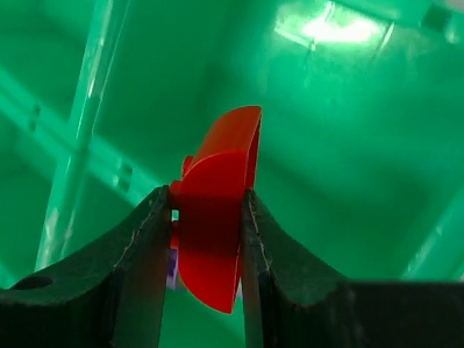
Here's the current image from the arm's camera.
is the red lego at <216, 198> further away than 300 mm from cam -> nope
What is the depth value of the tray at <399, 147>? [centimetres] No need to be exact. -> 22 cm
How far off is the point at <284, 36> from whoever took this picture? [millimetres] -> 239 mm
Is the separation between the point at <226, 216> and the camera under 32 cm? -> yep
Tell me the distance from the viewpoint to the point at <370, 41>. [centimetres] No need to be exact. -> 22 cm
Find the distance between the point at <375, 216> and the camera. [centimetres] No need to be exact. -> 24 cm
